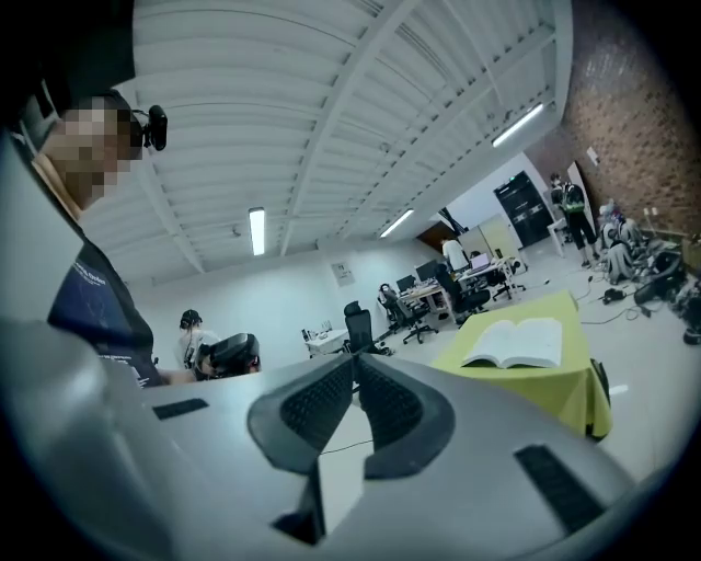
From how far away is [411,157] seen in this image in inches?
86.71

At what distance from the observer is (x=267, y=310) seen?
10.286 feet

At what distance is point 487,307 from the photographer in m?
2.541

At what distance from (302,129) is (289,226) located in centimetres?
160.8

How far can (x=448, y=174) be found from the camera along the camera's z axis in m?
3.181

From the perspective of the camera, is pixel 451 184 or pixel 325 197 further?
pixel 451 184

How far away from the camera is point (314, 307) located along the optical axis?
141.57 inches

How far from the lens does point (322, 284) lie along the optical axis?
387.0cm

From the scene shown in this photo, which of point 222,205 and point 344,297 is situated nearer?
point 222,205

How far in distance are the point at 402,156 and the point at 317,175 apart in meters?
1.415

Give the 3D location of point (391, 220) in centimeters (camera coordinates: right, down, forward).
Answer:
(111.8, -159.6, 454.1)

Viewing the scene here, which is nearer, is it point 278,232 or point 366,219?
point 278,232

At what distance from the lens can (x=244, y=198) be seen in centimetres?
194.5

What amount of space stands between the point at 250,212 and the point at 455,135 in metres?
3.380

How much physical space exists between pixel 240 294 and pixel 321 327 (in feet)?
6.014

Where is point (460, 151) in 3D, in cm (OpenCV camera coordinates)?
(215.3, -248.9, 249.6)

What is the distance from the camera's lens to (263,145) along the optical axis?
1357 millimetres

